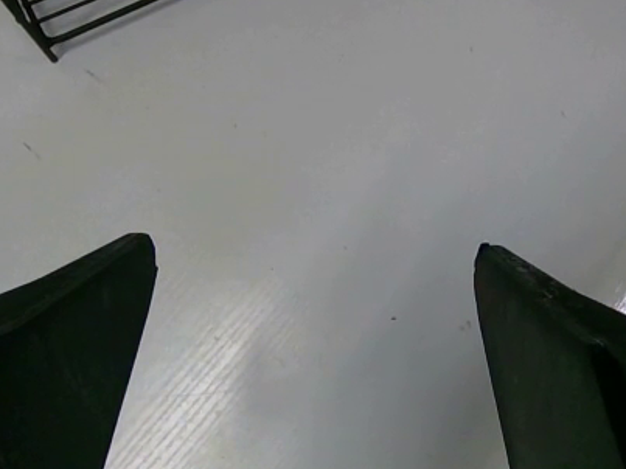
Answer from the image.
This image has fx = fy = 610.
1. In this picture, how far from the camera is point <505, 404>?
12.2 cm, roughly.
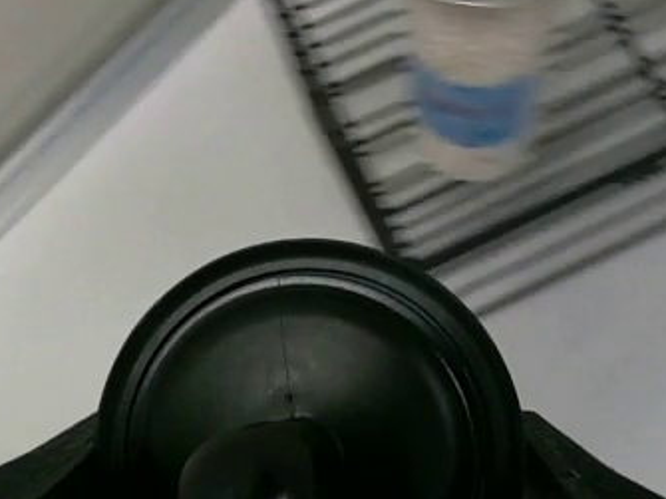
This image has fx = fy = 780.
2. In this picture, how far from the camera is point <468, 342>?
11.5 cm, roughly.
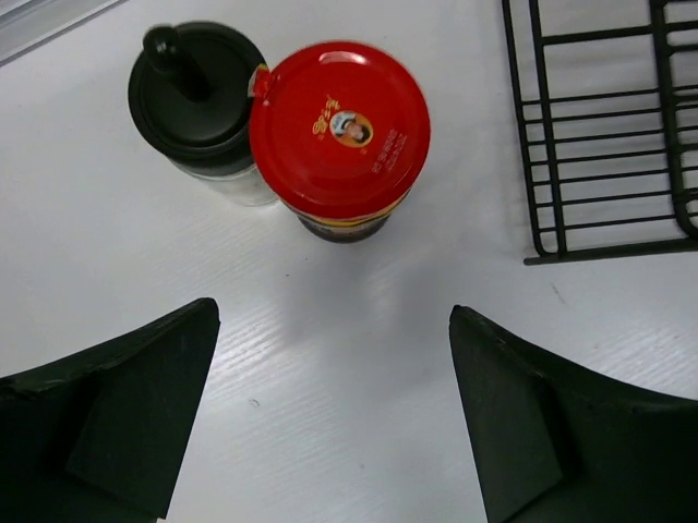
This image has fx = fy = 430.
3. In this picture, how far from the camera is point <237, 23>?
29.2 cm, roughly.
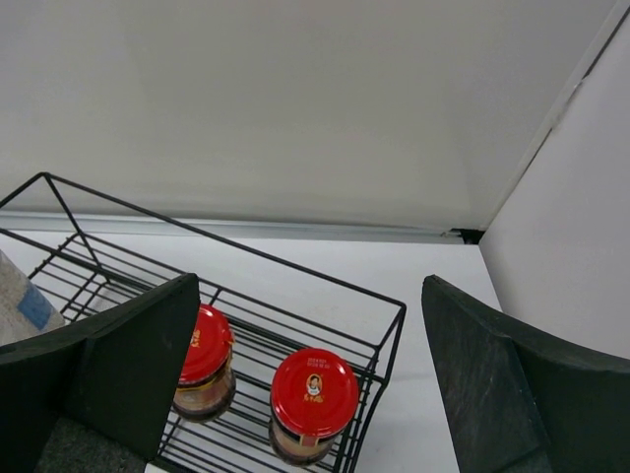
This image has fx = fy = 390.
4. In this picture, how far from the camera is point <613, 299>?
46.8 cm, roughly.
